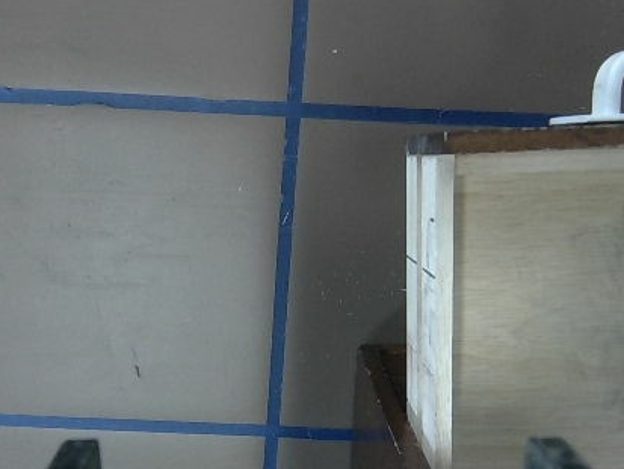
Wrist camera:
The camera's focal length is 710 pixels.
Seen from the hand camera, aiming at the long white bar handle calls for a shift up.
The forward distance from the fingertips along the gripper's pointing direction to the long white bar handle is 18.6 centimetres.
The arm's lateral step to align the jaws with the long white bar handle is 14.1 centimetres right.
